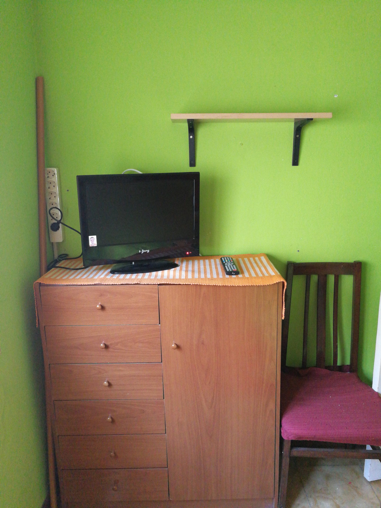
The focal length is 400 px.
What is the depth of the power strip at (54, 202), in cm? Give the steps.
Opposite edges: (51, 167), (56, 242)
True size ≈ 31.3 cm
Apparent size = √((56 − 51)² + (242 − 167)²) = 75 px
Depth = focal length × true size ÷ apparent size = 400 × 31.3 ÷ 75 = 166.9 cm
